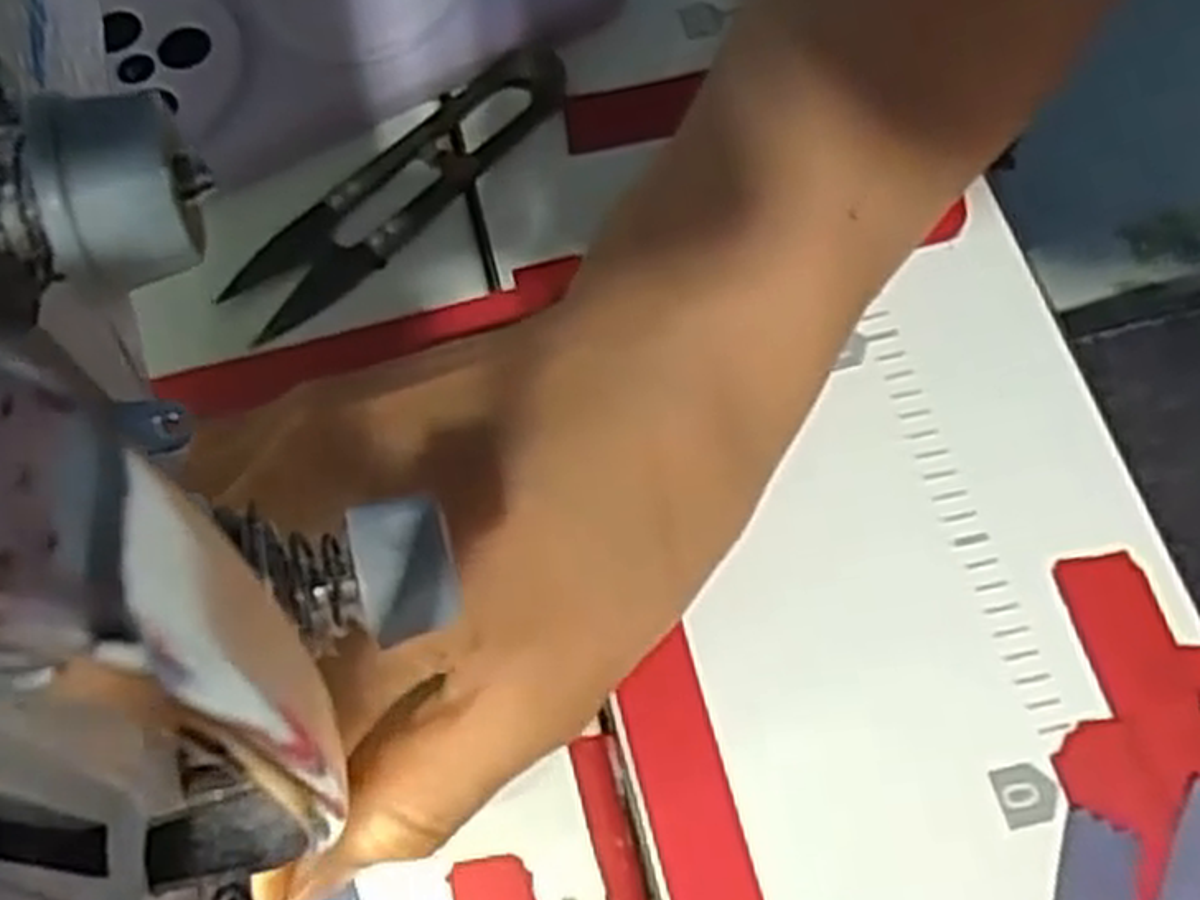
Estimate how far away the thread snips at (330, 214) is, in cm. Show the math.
Opposite edges: (253, 343), (566, 86)
Real size ≈ 10.0 cm
Size in pixels = √((566 - 253)² + (343 - 86)²) = 405 px
Focal length ≈ 1260 px
Depth = focal length · real size / size in pixels = 1260 · 10.0 / 405 = 31.1 cm
